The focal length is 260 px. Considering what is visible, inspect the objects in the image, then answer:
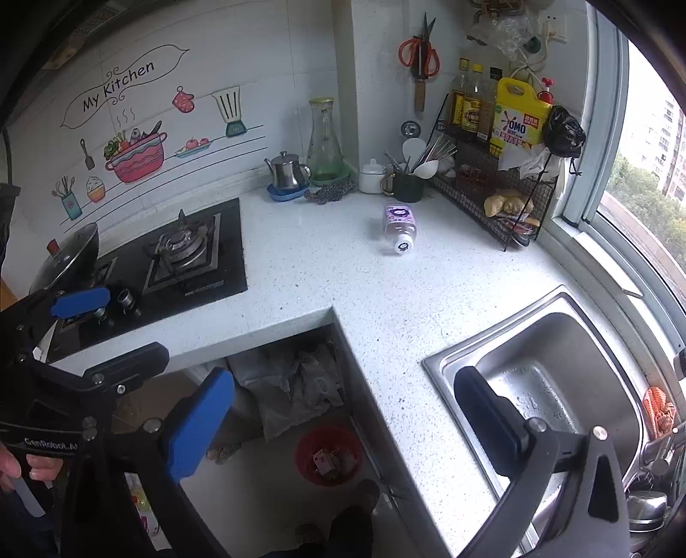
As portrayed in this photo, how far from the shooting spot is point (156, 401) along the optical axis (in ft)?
1.595

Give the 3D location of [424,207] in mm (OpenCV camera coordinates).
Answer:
(208, -220, 637)

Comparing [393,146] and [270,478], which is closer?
[393,146]

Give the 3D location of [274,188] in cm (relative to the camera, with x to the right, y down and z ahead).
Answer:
(-20.6, -30.0, 69.7)

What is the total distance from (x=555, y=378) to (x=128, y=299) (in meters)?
1.003

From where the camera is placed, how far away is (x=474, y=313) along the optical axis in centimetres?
40.6

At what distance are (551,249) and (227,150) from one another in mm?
949

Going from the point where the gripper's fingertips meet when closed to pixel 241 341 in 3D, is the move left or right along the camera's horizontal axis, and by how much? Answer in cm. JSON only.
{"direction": "left", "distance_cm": 17.7}

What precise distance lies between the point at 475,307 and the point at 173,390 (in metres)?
0.670

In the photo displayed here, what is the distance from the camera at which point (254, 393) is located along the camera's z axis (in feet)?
2.527

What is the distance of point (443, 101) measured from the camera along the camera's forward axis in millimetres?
568

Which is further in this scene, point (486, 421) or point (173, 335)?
point (173, 335)

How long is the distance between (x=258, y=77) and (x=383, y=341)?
2.496 feet

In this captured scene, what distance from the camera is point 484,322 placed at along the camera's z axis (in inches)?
15.47

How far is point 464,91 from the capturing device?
48.8 cm

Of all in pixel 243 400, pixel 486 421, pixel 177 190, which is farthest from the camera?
pixel 243 400

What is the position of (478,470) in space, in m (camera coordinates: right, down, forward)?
(0.168, 0.226, 0.238)

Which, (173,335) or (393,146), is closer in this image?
(173,335)

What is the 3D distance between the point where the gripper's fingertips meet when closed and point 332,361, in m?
0.717

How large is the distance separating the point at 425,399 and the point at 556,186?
1.650ft

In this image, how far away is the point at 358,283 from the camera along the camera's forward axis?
46.5cm

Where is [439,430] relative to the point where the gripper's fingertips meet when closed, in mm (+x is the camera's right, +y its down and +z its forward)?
(120, 142, 155)

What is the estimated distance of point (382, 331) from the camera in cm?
39.5

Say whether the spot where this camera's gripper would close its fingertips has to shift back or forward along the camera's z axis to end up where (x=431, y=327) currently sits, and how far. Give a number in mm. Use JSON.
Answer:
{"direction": "forward", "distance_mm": 265}

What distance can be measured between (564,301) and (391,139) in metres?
0.622

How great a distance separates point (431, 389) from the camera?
0.324 meters

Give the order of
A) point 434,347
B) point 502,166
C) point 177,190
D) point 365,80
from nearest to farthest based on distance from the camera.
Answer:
1. point 434,347
2. point 502,166
3. point 365,80
4. point 177,190
